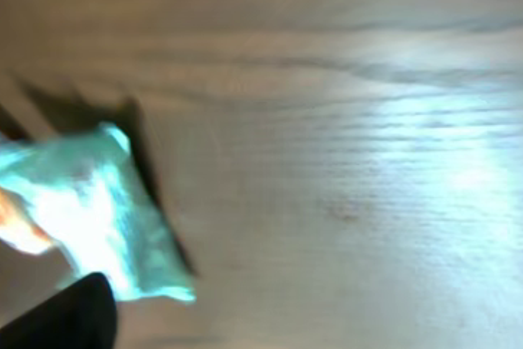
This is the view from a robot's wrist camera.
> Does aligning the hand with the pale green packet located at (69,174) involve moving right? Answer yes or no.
no
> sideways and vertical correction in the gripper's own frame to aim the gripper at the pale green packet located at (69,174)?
0.12 metres to the left; 0.04 metres down
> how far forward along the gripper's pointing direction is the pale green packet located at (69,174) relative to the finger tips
about 0.13 metres
